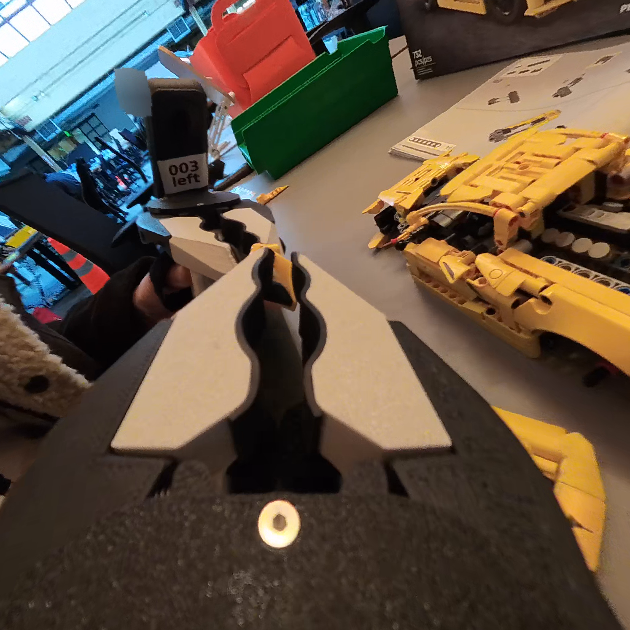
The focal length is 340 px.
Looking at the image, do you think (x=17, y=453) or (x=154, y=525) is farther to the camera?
(x=17, y=453)

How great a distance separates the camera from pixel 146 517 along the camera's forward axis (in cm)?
5.1

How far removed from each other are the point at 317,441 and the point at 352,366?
19mm

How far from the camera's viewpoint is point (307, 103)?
532mm

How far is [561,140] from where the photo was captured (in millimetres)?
190

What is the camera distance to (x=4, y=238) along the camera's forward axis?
3332 mm

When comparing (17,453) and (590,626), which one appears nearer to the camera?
(590,626)

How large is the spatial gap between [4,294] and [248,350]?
0.997ft

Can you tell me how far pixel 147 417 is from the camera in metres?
0.068

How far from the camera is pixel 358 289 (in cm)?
29.5

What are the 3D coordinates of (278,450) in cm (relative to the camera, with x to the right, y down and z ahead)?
(-2.2, 7.7, 20.1)

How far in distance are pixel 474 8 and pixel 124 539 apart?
0.627 meters

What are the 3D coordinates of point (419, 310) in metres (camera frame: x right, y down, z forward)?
(0.072, -0.005, 0.249)

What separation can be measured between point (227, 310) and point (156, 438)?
41 mm

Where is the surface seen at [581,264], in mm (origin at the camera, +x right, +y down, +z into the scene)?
(132, -27, 182)

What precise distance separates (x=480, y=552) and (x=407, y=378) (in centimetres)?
3.5

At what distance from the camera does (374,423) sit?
0.071 metres

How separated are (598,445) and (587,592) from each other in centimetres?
13.3

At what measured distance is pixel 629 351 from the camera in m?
0.134

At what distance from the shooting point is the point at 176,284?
211mm

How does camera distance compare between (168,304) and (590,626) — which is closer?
(590,626)
